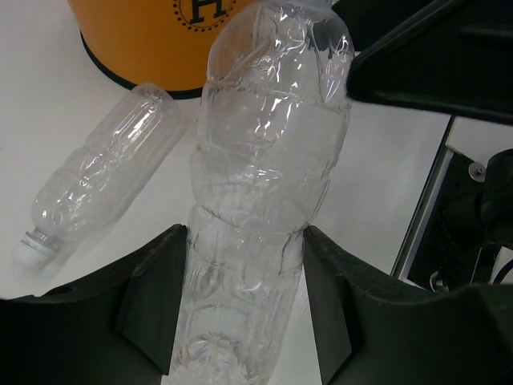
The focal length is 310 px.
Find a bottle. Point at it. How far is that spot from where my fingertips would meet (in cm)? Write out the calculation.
Where the fingertips would meet: pixel (246, 231), depth ≈ 14.9 cm
Bottle: pixel (88, 194), depth ≈ 34.0 cm
Ahead = object depth − fingertip depth = 34.0 − 14.9 = 19.1 cm
Right of the fingertips ≈ -18.0 cm
Down from the fingertips ≈ -1.9 cm
Total distance = √(ahead² + right² + down²) = √(19.1² + (-18.0)² + (-1.9)²) = 26.3 cm
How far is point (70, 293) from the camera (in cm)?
7.2
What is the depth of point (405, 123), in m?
0.444
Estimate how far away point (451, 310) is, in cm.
4.0
